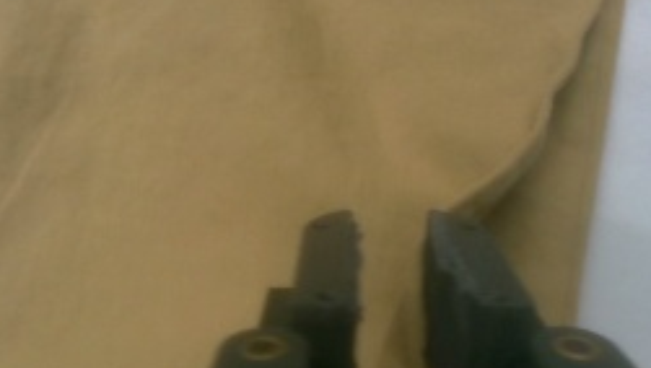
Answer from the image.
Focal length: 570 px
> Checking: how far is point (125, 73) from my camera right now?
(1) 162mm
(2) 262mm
(1)
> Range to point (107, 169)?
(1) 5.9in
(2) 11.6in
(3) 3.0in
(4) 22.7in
(1)
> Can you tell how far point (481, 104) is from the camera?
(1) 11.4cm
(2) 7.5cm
(1)
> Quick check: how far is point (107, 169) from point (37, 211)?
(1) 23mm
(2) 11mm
(1)
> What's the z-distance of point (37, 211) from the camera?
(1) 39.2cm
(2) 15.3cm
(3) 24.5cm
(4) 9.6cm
(2)
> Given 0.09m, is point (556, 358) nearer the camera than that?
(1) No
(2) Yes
(2)
